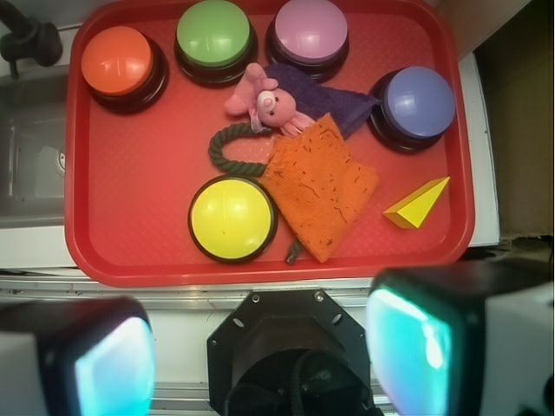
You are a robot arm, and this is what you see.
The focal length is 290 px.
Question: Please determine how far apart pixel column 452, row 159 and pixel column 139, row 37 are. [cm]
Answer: 34.0 cm

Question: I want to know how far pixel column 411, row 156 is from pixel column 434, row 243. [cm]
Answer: 9.5 cm

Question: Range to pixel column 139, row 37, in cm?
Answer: 26.3 cm

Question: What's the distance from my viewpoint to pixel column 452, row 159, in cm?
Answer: 29.3 cm

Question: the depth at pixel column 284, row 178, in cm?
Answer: 25.2 cm

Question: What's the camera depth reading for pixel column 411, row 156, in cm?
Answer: 29.9 cm

